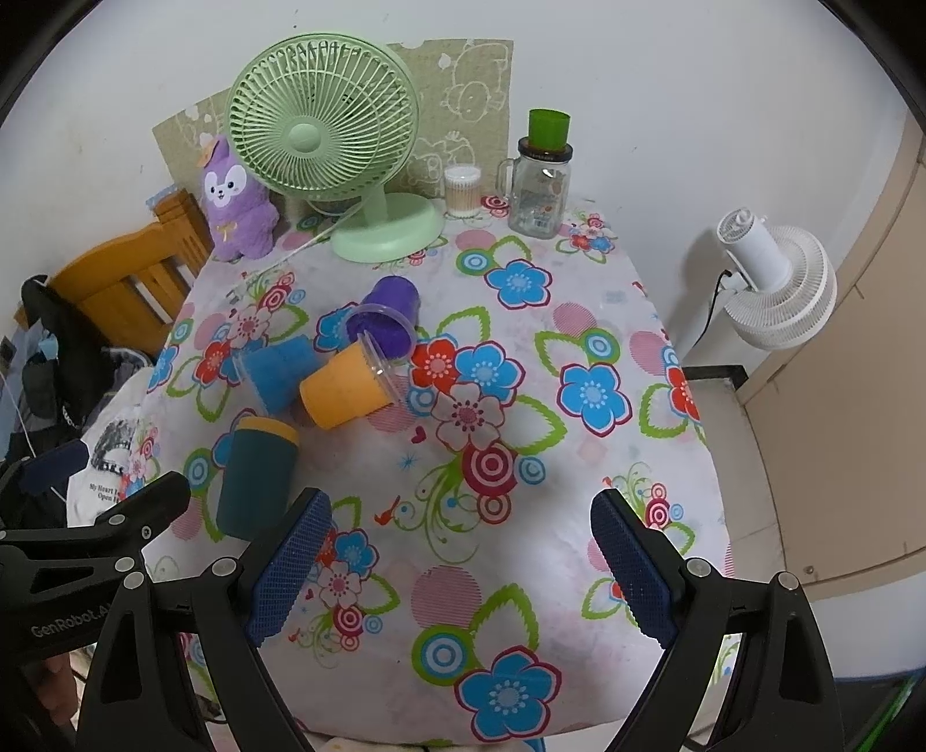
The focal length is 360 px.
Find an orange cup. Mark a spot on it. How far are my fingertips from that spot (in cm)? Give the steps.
Where the fingertips would meet: pixel (463, 494), depth: about 12.9 cm
Orange cup: pixel (347, 390), depth: about 30.1 cm
Ahead = object depth - fingertip depth = 30.1 - 12.9 = 17.2 cm
Right of the fingertips: about -10.0 cm
Down from the fingertips: about -4.1 cm
Distance = sqrt(ahead^2 + right^2 + down^2) = sqrt(17.2^2 + (-10.0)^2 + (-4.1)^2) = 20.3 cm
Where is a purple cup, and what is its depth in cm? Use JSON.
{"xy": [385, 318], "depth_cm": 34.0}
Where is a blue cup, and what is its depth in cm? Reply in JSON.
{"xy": [278, 373], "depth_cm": 31.7}
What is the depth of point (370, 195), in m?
0.433
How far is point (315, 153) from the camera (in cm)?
28.1
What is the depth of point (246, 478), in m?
0.264
